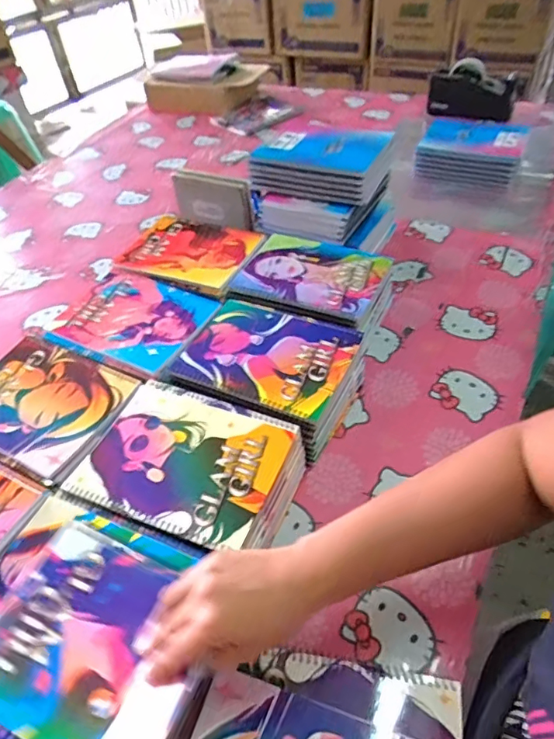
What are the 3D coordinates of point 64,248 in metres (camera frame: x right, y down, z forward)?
(-0.423, -0.242, 1.009)

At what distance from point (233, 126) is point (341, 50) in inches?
45.65

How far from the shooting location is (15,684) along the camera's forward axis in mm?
381

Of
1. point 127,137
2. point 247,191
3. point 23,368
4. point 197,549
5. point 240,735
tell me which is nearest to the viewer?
point 240,735

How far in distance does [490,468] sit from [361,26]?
2.247 m

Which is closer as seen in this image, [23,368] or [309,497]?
[309,497]

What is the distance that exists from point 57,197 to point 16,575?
96.1 cm

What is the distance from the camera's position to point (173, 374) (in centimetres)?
61.0

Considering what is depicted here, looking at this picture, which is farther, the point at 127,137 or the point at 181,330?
the point at 127,137

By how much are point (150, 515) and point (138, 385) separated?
17.5 centimetres

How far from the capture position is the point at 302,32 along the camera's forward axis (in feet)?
7.072

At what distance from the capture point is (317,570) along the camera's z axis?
1.185 feet

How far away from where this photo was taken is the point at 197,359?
0.622 metres

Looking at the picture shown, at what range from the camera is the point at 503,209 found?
40.86 inches

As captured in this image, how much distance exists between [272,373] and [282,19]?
2126mm

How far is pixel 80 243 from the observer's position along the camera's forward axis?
101.6 cm

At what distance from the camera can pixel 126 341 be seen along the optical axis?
0.658 m

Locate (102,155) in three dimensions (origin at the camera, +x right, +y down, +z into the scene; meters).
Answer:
(-0.443, -0.544, 1.288)

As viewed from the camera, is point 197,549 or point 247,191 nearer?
point 197,549

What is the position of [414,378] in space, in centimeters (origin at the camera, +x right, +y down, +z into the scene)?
(18.8, 1.2, 69.0)

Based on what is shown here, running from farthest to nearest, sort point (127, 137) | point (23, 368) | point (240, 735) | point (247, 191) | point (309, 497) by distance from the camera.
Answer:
point (127, 137)
point (247, 191)
point (23, 368)
point (309, 497)
point (240, 735)

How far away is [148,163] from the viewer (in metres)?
1.222

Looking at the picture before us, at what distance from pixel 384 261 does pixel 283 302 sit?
0.164 metres
